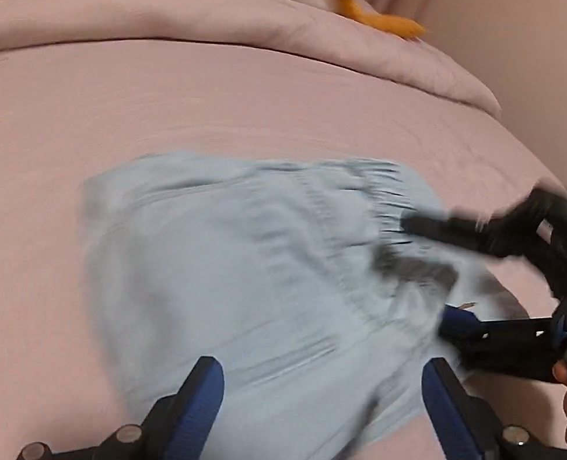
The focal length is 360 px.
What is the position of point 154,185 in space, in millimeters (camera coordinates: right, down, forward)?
(-79, -28, 208)

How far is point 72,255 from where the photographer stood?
17.2 centimetres

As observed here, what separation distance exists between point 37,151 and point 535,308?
17.56 inches

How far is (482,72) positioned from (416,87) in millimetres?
660

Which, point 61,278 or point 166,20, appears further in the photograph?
point 166,20

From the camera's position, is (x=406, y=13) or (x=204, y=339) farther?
(x=406, y=13)

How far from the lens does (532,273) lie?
12.45 inches

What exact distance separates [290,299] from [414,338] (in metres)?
0.075

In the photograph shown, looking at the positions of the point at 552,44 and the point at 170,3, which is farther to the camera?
the point at 552,44

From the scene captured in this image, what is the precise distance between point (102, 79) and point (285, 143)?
207 mm

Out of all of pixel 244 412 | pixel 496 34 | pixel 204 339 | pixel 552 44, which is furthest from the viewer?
pixel 496 34

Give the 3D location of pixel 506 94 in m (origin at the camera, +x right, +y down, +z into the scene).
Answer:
(0.729, -0.489, 0.990)

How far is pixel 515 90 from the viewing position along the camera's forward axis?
95.7 cm

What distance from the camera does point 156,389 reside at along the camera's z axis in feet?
0.453

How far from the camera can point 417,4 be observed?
1.211 meters

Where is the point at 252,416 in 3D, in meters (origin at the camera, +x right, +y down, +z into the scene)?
(-0.015, 0.077, 0.136)

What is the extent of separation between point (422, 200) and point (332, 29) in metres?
0.414

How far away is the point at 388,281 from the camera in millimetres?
212

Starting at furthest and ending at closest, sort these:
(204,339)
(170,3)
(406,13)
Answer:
(406,13) → (170,3) → (204,339)

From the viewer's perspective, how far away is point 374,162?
31.0 cm

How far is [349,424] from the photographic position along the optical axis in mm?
144

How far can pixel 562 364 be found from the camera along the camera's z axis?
13.7 cm

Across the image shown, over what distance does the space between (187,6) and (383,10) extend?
1.150m
